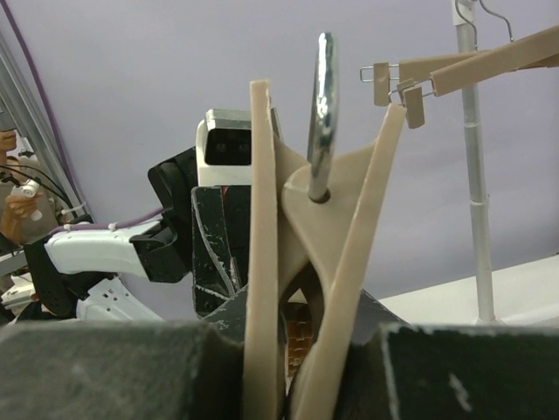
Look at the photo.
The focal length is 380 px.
Question: What distance is the spot at (396,80) from the camera at in m? No need to be exact.
Answer: 0.51 m.

Question: What distance is the spot at (406,93) from the camera at in m? No need to be exact.
Answer: 0.43 m.

Question: What distance is the spot at (238,195) from the camera at in m? No need to be exact.
Answer: 0.30 m.

Question: What distance is the spot at (549,301) from the camera at in m? No need to be exact.
Answer: 0.65 m.

Question: What distance is the spot at (452,164) from the camera at in m? No need to be exact.
Answer: 0.76 m.

